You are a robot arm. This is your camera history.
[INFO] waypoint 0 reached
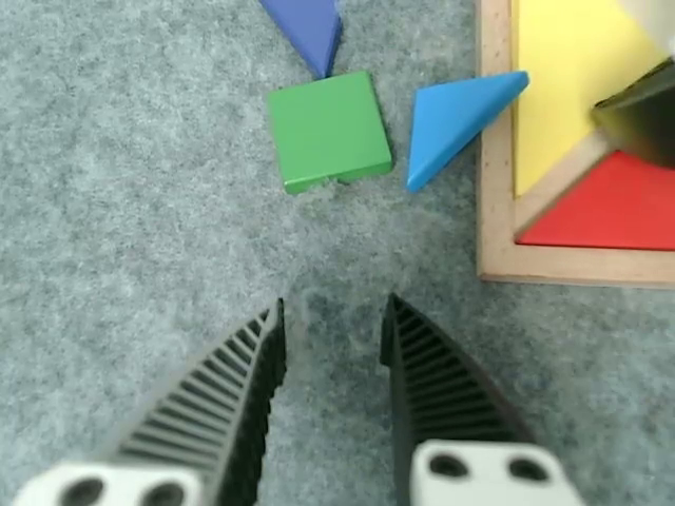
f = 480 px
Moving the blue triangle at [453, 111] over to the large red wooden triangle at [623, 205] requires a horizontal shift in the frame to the right.
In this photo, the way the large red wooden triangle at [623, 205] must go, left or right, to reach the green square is left.
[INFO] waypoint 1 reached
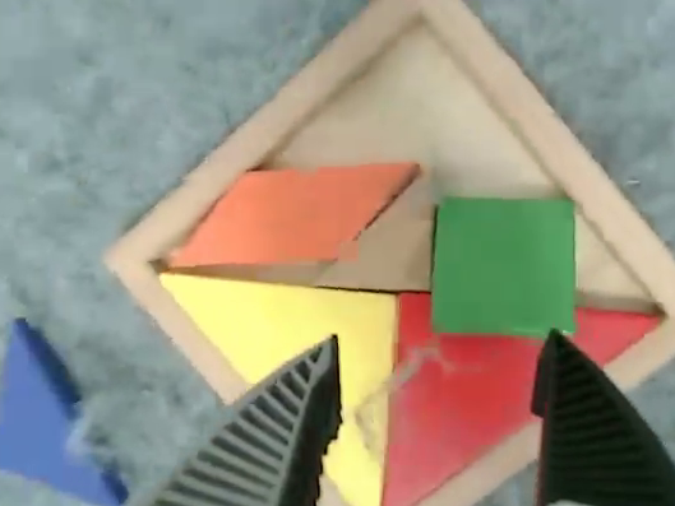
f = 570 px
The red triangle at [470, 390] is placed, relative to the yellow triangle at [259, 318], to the right in this shot.
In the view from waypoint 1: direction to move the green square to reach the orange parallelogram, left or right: left
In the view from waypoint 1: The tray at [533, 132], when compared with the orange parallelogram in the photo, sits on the right.
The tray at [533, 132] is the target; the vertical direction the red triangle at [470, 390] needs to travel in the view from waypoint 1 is up.
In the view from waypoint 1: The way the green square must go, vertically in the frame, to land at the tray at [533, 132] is up.
